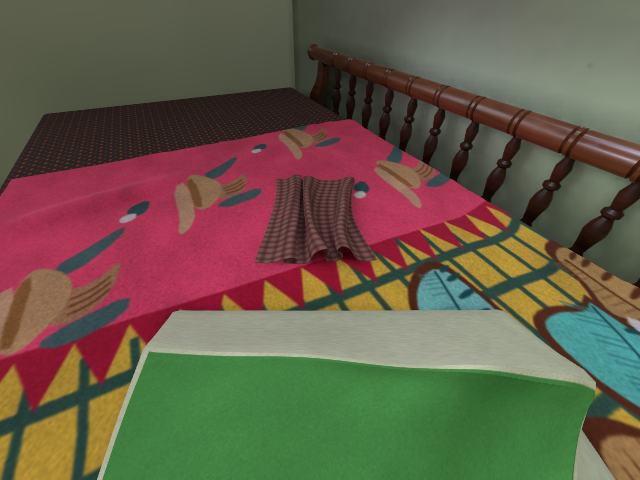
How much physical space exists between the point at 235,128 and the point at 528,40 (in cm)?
71.7

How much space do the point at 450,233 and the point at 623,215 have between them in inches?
9.50

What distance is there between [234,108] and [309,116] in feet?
0.91

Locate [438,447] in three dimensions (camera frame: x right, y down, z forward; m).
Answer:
(0.077, 0.135, 0.176)

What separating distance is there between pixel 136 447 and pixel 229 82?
1333mm

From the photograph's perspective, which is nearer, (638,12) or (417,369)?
(417,369)

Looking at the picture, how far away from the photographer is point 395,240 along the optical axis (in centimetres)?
46.0

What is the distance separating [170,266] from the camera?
1.330ft

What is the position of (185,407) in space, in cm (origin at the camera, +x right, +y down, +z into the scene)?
(-10.4, 13.0, 20.9)

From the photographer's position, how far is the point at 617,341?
0.33 metres

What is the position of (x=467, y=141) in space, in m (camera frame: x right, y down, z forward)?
(0.319, -0.213, 0.583)

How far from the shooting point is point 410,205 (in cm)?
53.7

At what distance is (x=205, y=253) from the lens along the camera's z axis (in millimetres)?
427

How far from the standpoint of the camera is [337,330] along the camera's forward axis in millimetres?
283

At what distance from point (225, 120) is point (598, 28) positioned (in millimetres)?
863

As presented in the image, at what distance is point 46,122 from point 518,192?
4.286ft

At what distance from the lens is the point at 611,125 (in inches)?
16.64

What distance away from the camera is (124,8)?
0.91 metres

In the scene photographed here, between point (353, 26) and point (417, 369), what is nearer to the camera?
point (417, 369)

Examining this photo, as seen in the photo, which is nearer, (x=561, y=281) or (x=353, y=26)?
(x=561, y=281)

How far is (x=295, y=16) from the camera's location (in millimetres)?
1136

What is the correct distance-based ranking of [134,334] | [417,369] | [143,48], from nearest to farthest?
[417,369], [134,334], [143,48]

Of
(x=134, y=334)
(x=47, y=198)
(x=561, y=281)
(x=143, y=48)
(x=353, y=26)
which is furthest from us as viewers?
(x=143, y=48)
